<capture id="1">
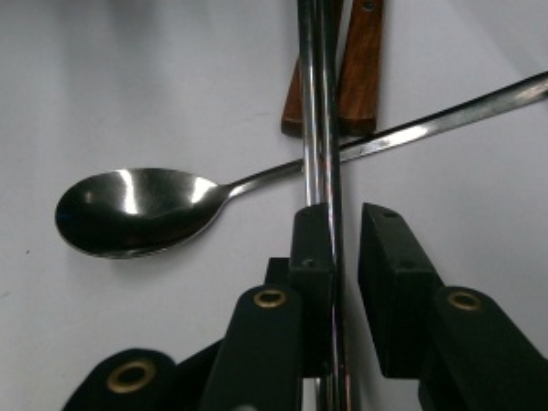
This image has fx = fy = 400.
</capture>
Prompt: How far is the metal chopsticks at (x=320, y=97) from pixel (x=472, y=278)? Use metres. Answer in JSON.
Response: {"result_m": 0.076}

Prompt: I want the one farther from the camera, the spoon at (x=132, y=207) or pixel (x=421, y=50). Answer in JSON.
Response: {"result": "pixel (x=421, y=50)"}

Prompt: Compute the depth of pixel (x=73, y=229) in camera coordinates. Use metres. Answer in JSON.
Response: {"result_m": 0.127}

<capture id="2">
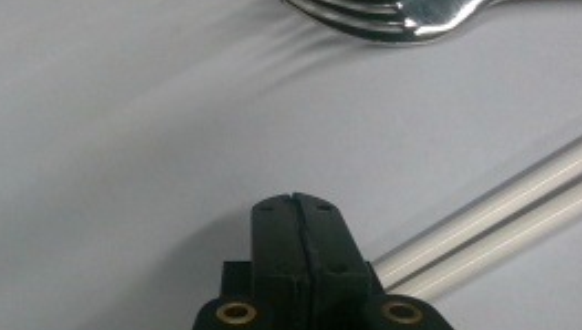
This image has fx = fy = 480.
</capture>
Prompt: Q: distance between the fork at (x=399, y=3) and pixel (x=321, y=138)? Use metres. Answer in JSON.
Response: {"result_m": 0.048}

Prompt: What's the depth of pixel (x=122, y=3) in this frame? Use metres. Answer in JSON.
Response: {"result_m": 0.138}

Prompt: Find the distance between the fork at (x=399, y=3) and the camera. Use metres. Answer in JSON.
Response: {"result_m": 0.144}

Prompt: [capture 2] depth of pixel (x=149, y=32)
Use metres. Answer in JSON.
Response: {"result_m": 0.135}

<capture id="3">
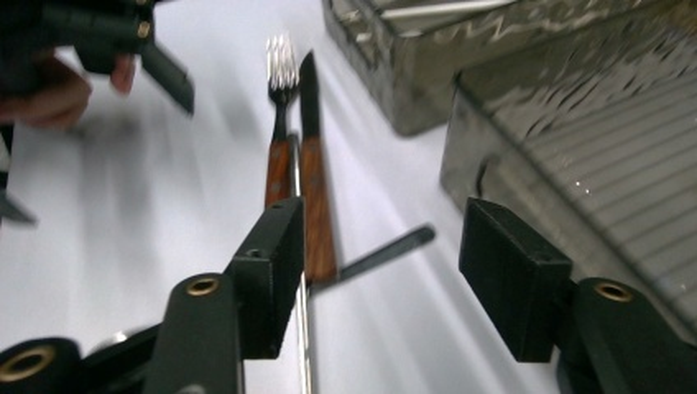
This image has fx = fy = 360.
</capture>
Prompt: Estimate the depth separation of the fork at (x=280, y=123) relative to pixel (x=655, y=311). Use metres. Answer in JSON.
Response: {"result_m": 0.190}

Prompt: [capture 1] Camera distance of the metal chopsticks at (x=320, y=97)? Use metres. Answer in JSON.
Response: {"result_m": 0.134}

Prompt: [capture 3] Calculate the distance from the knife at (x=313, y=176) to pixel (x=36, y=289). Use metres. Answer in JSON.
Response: {"result_m": 0.173}

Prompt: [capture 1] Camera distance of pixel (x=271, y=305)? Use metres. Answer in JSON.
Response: {"result_m": 0.064}

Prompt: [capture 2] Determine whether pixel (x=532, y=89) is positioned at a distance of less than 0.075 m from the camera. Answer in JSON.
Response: {"result": false}

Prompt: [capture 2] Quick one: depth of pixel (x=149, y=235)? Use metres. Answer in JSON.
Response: {"result_m": 0.111}

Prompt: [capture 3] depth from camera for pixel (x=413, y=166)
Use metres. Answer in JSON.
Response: {"result_m": 0.225}

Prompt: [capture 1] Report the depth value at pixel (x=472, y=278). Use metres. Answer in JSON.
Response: {"result_m": 0.116}

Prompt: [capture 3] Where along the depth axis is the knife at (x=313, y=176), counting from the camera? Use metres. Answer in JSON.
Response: {"result_m": 0.217}

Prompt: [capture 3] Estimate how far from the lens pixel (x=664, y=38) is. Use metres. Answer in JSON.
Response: {"result_m": 0.202}

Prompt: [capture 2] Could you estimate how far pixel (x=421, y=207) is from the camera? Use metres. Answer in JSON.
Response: {"result_m": 0.123}

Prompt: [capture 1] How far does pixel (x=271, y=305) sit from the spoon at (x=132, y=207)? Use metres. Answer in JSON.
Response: {"result_m": 0.086}

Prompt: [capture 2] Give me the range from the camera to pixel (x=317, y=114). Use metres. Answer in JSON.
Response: {"result_m": 0.130}

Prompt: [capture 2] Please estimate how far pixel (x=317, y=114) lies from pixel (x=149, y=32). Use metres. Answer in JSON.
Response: {"result_m": 0.053}

